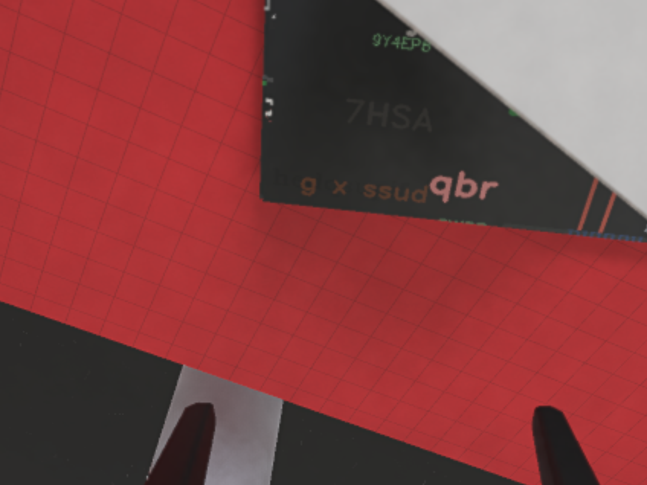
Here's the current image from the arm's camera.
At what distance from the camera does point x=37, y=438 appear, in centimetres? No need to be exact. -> Estimated at 151 cm.
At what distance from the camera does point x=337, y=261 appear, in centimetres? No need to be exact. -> Estimated at 20 cm.
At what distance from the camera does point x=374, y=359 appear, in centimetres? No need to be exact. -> Estimated at 22 cm.
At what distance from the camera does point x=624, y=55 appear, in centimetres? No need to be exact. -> Estimated at 9 cm.
